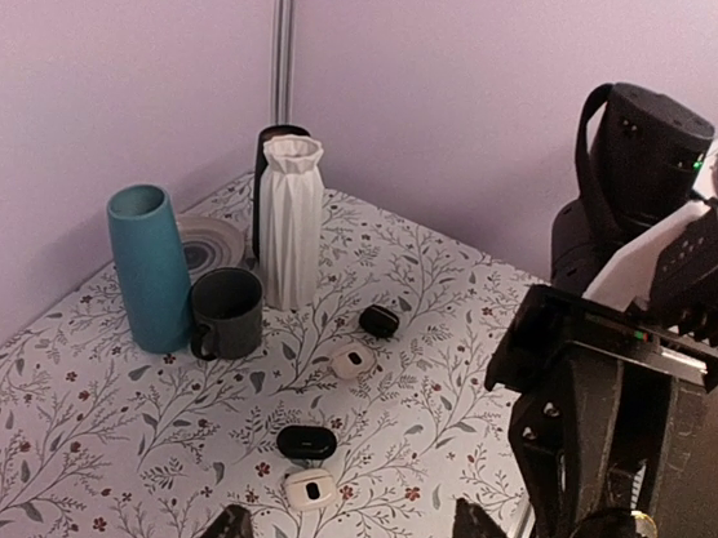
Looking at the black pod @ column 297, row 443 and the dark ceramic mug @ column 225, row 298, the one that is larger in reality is the dark ceramic mug.
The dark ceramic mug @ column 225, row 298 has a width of 3.3 inches.
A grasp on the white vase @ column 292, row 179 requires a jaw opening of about 3.0 inches.
